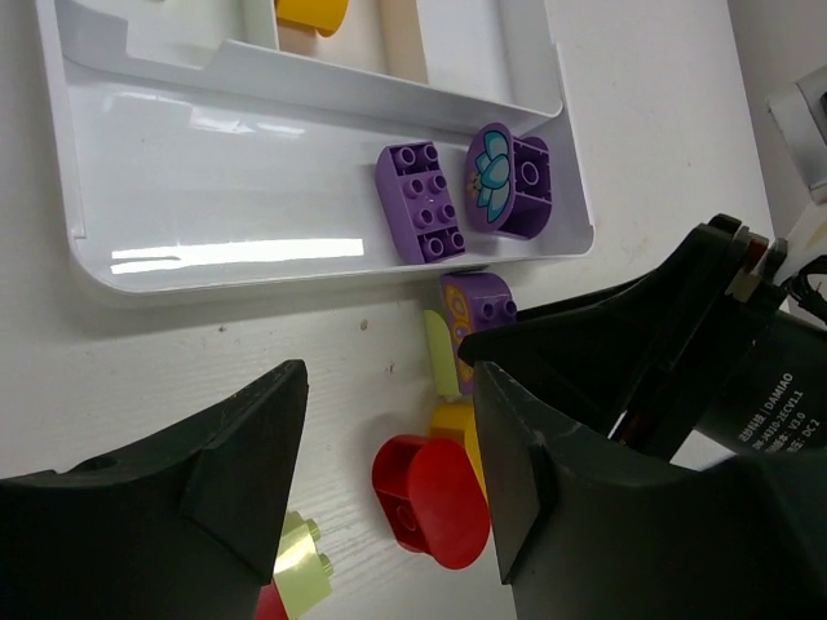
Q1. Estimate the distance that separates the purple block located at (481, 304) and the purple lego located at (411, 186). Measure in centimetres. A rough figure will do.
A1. 7 centimetres.

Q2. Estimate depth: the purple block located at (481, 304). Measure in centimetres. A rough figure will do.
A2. 25 centimetres.

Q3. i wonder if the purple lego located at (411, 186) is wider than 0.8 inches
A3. Yep.

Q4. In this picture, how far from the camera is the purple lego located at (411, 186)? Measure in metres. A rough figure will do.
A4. 0.25 metres.

